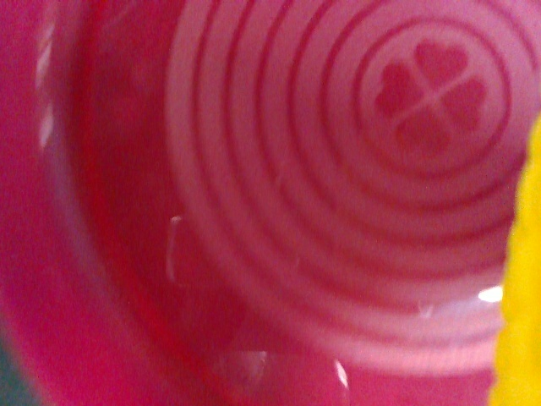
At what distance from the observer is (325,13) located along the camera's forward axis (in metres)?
0.110

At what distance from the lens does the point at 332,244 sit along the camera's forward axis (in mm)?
111

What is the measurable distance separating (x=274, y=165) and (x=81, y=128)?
43 millimetres

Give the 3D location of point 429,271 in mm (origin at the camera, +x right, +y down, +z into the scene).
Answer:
(34, 14, 111)

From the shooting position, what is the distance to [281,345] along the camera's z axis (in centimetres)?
11.2

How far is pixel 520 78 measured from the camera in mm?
110

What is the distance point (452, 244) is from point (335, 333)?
0.104 ft

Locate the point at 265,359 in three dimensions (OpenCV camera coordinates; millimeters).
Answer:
(-1, 34, 112)

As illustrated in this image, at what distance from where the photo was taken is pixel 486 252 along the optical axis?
0.363 feet

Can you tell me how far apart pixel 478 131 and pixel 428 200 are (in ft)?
0.059

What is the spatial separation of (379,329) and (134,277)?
54mm

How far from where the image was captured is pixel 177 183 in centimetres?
11.3

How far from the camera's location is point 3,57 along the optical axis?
0.113 metres

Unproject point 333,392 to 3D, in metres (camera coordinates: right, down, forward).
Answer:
(0.013, 0.041, 0.111)

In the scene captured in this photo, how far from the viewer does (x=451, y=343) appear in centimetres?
11.1

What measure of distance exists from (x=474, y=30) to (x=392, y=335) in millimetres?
67

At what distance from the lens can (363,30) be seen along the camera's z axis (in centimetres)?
11.0

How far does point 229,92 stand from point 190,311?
4.9 centimetres
